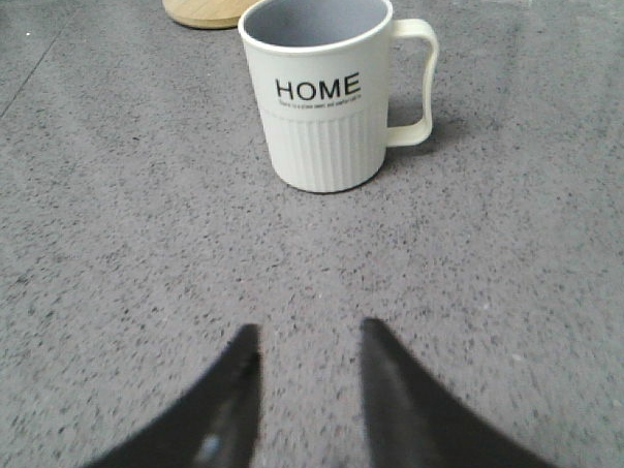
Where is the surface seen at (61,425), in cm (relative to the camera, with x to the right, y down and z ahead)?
(-10.6, 8.1, 21.9)

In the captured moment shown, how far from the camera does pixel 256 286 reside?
0.843 ft

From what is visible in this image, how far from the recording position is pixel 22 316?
0.864 ft

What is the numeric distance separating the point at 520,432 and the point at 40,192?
344mm

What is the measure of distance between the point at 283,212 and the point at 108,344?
0.115 meters

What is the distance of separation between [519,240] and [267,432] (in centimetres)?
15.4

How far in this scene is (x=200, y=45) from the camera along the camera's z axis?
0.472 meters

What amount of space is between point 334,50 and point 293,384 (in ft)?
0.488

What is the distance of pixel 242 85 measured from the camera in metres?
0.409

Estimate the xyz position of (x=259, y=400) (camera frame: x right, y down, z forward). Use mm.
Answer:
(-14, 43, 133)

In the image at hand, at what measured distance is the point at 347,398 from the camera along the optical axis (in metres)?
0.209

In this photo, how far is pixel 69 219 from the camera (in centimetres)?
31.5

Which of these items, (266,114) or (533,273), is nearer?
(533,273)

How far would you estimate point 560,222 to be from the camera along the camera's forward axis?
0.262 meters

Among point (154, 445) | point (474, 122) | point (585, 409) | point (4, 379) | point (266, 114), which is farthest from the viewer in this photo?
point (474, 122)

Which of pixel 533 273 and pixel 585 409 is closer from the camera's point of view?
pixel 585 409

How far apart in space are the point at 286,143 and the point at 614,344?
18.2cm

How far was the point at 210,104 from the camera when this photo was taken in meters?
0.394

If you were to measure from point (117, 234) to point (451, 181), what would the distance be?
199mm

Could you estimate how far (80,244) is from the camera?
0.297 meters

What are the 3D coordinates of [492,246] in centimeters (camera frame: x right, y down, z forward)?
(9.2, 0.6, 25.7)

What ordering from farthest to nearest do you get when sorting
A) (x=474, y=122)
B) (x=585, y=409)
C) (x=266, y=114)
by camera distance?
1. (x=474, y=122)
2. (x=266, y=114)
3. (x=585, y=409)
